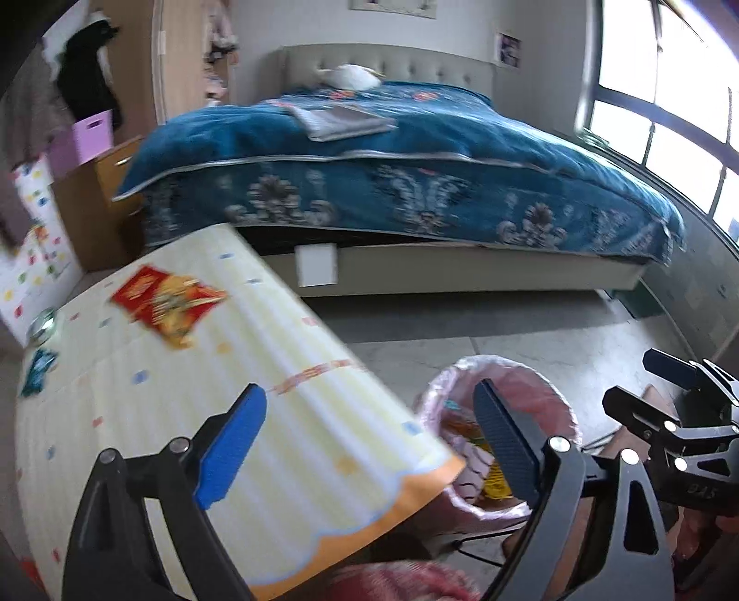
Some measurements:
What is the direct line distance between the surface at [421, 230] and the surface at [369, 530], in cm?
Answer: ~54.5 centimeters
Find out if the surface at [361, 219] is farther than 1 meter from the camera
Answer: No
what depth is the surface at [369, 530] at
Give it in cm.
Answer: ~14.6 centimeters
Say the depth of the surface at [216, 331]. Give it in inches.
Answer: ~10.0 inches
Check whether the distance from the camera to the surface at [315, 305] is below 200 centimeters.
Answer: Yes
